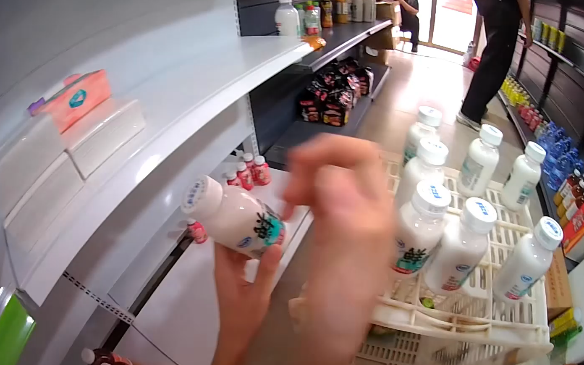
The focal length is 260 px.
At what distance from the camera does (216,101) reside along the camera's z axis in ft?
1.346

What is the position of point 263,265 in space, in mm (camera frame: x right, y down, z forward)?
(-29, 85, 256)

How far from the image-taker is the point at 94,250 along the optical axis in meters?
0.498

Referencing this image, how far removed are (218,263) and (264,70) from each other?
1.316 feet

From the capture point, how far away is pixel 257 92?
123.9 cm

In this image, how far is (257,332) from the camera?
251 millimetres

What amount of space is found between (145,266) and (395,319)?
0.895 meters

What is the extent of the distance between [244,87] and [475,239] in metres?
0.439

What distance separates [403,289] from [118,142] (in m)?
0.449

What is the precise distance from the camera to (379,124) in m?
3.196

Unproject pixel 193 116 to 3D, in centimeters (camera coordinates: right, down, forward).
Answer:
(-15.5, -10.4, 37.6)

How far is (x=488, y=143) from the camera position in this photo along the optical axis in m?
0.323

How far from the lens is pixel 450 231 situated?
0.792 ft

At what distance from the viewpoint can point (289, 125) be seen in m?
1.422

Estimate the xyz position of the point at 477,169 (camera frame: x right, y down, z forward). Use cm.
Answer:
(29.6, -2.4, 33.7)

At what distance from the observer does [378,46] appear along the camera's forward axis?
6.805 ft

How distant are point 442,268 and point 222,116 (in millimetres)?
823
